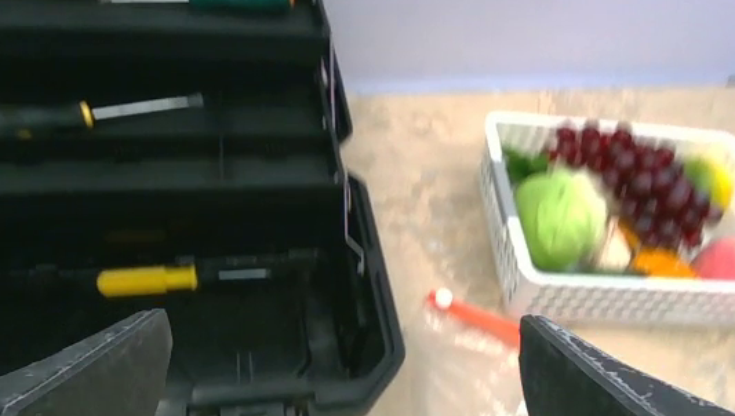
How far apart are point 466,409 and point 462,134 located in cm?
34.9

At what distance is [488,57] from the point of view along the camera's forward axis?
77.8 cm

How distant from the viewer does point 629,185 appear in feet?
1.934

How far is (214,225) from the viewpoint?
0.510 meters

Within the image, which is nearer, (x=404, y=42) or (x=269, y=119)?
(x=269, y=119)

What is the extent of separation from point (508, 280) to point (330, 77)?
0.240m

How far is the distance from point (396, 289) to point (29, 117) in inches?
13.21

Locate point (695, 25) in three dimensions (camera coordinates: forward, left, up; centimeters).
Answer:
(81.8, -45.1, 25.1)

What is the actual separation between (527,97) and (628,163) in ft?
0.776

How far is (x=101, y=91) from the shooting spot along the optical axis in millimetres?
482

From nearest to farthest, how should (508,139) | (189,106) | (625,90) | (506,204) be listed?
(189,106) → (506,204) → (508,139) → (625,90)

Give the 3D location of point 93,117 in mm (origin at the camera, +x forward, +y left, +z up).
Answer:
(462, 212, 70)

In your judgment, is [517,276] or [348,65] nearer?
[517,276]

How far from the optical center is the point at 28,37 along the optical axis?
42.9cm

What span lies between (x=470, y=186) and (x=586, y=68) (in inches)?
11.93

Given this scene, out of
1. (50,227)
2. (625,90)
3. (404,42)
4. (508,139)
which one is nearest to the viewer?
(50,227)

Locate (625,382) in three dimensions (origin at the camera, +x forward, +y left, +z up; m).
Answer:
(0.097, -0.043, -0.029)

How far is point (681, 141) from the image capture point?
65.5cm

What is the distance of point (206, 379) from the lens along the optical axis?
0.475 m

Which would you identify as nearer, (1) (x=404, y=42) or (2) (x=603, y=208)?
(2) (x=603, y=208)

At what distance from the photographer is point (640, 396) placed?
3.59 inches

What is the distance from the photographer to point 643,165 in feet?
1.929

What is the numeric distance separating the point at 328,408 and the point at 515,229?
242 mm
